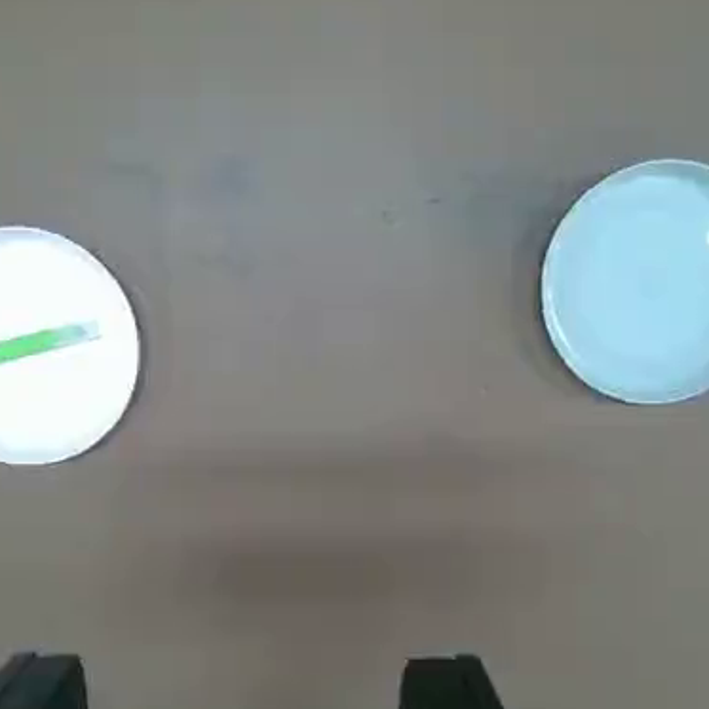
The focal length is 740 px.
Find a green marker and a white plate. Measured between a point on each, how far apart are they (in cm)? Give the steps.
Green marker: at (6, 350), depth ~ 58.9 cm
White plate: at (660, 293), depth ~ 57.9 cm
Offset in the image plane ~ 52.3 cm
Depth offset = 58.9 - 57.9 = 1.0 cm
Total distance = sqrt(offset in the image plane**2 + depth offset**2) = sqrt(52.3**2 + 1.0**2) = 52.3 cm
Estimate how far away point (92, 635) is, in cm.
63.3
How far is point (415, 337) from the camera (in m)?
0.59
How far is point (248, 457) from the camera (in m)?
0.61
